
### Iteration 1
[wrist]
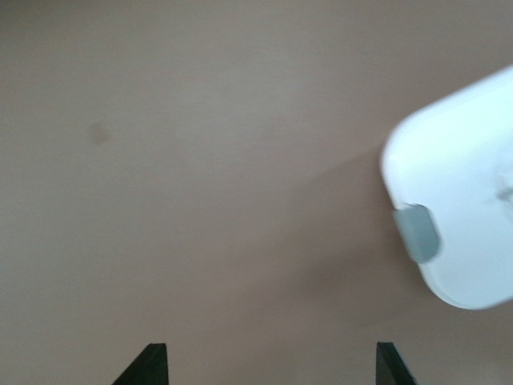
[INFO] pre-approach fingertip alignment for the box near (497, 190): Right: 0.22 m / up: 0.07 m.

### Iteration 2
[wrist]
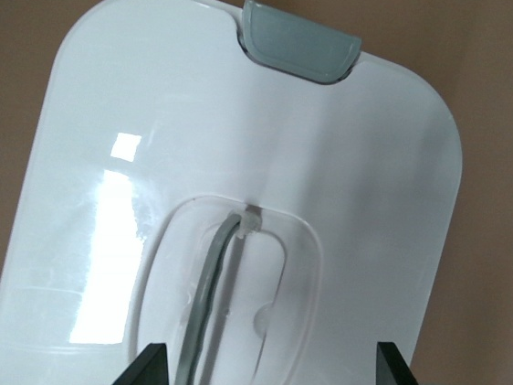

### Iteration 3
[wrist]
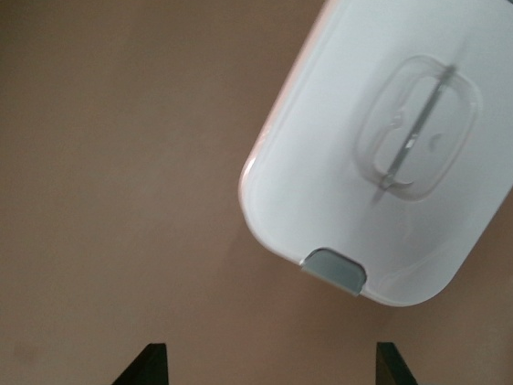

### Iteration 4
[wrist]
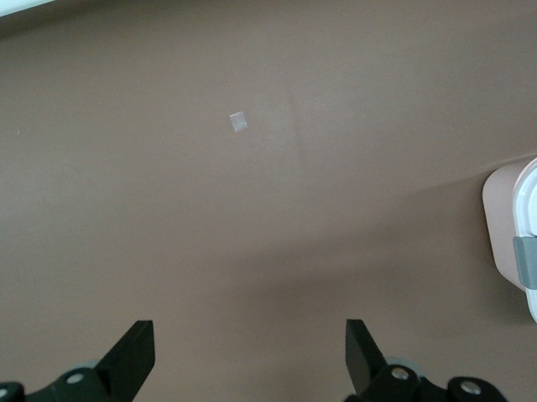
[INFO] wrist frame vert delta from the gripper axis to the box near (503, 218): Up: 0.02 m.
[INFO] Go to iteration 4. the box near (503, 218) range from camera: 0.43 m.
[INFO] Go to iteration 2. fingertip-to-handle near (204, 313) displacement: Left: 0.04 m / up: 0.00 m / forward: 0.04 m.
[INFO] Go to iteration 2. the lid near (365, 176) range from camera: 0.24 m.
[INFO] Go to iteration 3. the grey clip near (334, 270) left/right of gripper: Right.
